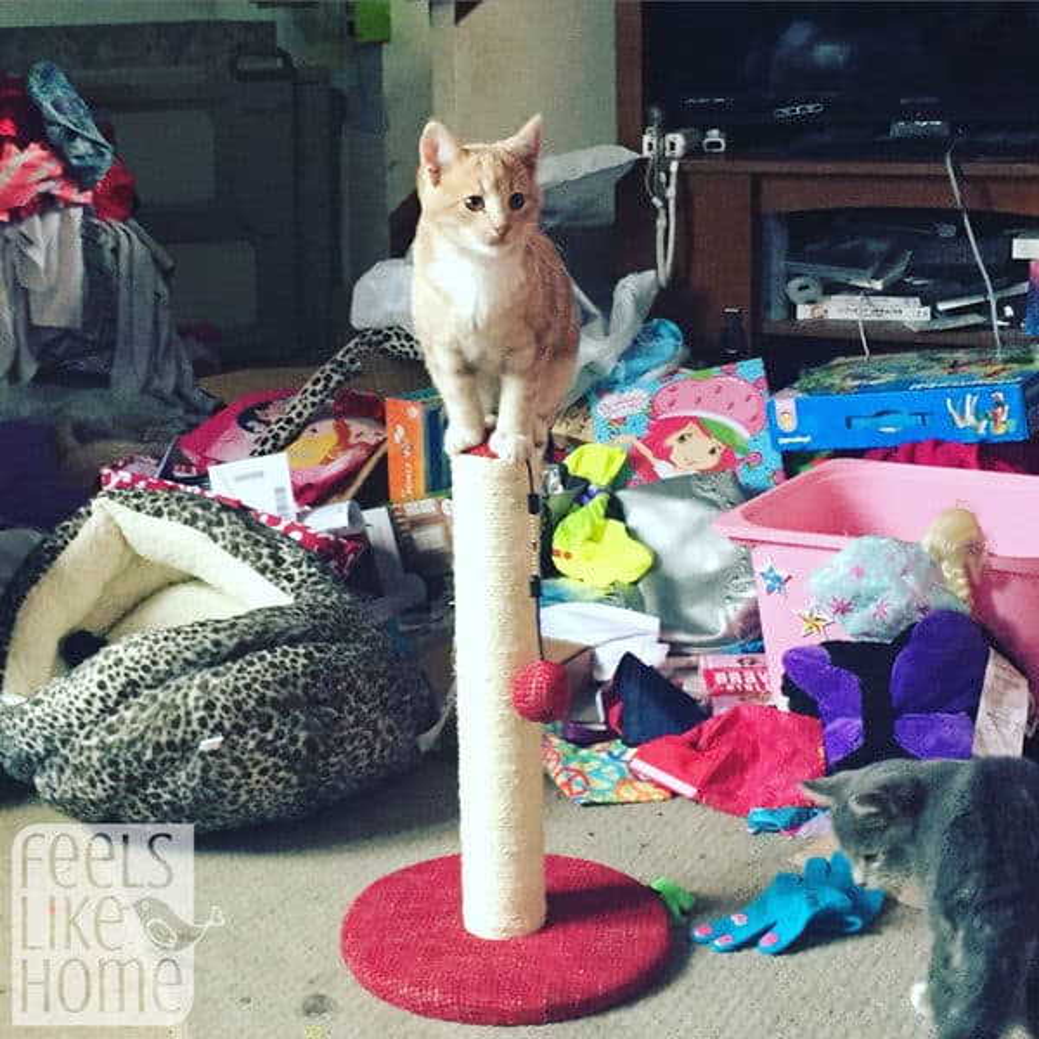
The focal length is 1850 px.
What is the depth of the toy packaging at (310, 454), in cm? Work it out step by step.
Opposite edges: (179, 443), (382, 443)
Physical size ≈ 32.7 cm
Size in the image = 382 - 179 = 203 px
Distance = focal length · physical size / size in the image = 1850 · 32.7 / 203 = 298.0 cm
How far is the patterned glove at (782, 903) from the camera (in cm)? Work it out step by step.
Opposite edges: (695, 943), (882, 892)
Physical size ≈ 20.5 cm
Size in the image = √((882 - 695)² + (943 - 892)²) = 194 px
Distance = focal length · physical size / size in the image = 1850 · 20.5 / 194 = 195.5 cm
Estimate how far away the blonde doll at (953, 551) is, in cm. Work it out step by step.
Opposite edges: (928, 528), (972, 607)
Physical size ≈ 11.0 cm
Size in the image = √((972 - 928)² + (607 - 528)²) = 90 px
Distance = focal length · physical size / size in the image = 1850 · 11.0 / 90 = 226.1 cm
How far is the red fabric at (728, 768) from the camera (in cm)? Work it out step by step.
Opposite edges: (635, 774), (823, 743)
Physical size ≈ 23.5 cm
Size in the image = √((823 - 635)² + (774 - 743)²) = 191 px
Distance = focal length · physical size / size in the image = 1850 · 23.5 / 191 = 227.6 cm
